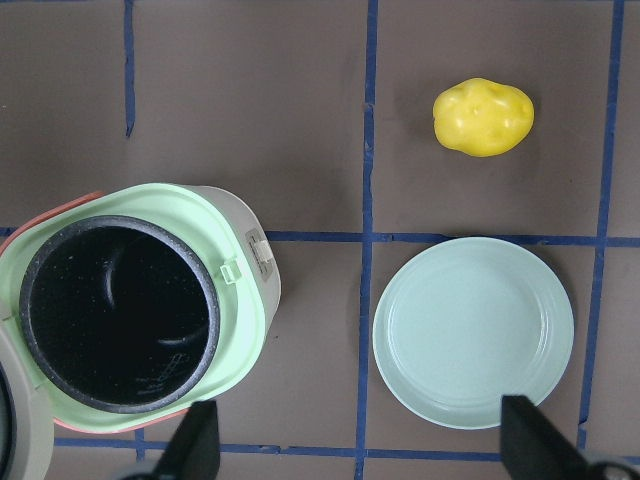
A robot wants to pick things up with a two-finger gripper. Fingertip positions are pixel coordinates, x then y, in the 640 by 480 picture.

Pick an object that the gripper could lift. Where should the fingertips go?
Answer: [[473, 167], [484, 72]]

